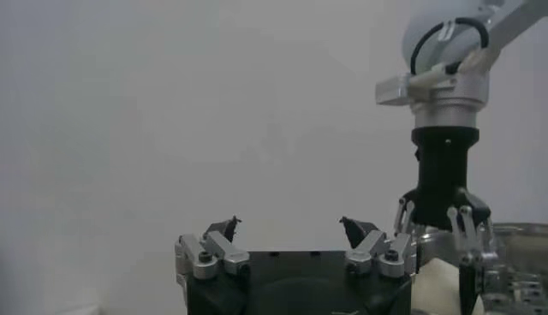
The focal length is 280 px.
> Camera-to-point at (125, 43) range in cm?
64.6 centimetres
> Determine the distance from the point at (253, 187) to the point at (150, 120). I need it in cm.
28.5 centimetres
> Can you tell how far the point at (150, 120) is from the camera in cm?
65.1 centimetres
> Camera-to-point at (253, 187) range in cm?
65.3 centimetres
> Estimate how far the point at (360, 199) lies from the point at (74, 177) in the physical scene. I need it in cm.
66.3 centimetres
> Does the point at (74, 177) fall at a range of less than 200 centimetres from the camera?
Yep
